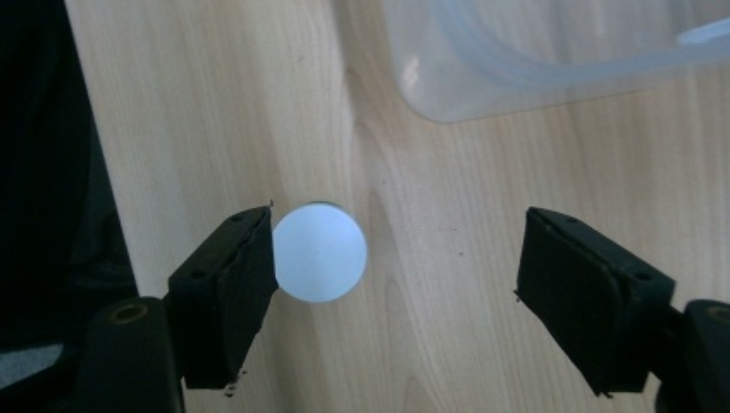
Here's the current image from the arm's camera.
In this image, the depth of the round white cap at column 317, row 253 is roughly 0.152 metres.
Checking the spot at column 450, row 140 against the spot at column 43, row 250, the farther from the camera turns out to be the spot at column 43, row 250.
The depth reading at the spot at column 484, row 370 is 0.217 metres.
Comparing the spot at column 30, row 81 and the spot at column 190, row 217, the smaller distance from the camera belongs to the spot at column 190, row 217.
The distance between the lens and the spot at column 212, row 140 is 0.197 metres.
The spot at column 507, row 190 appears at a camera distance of 0.213 metres.
